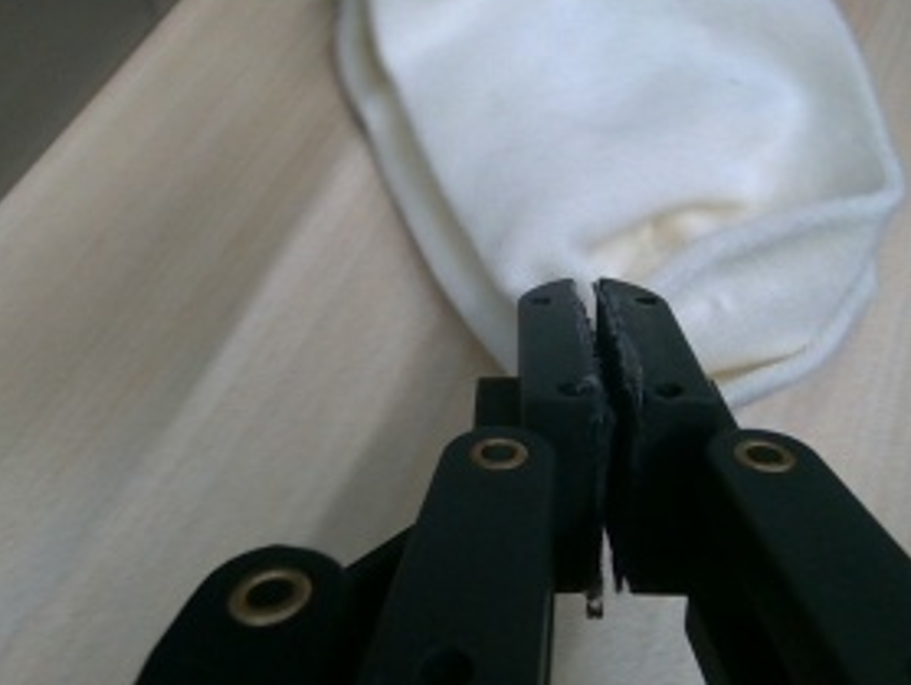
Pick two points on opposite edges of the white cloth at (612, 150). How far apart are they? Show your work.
Actual size ≈ 10.0 cm
Edges: (375, 150), (889, 150)
Apparent size = 889 - 375 = 514 px
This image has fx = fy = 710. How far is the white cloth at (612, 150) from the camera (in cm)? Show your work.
Depth = focal length * actual size / apparent size = 710 * 10.0 / 514 = 13.8 cm
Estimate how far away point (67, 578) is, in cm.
10.3
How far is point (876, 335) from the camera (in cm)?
13.9
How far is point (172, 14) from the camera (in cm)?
14.1
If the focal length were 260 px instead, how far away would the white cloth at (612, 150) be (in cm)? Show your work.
Depth = focal length * actual size / apparent size = 260 * 10.0 / 514 = 5.1 cm
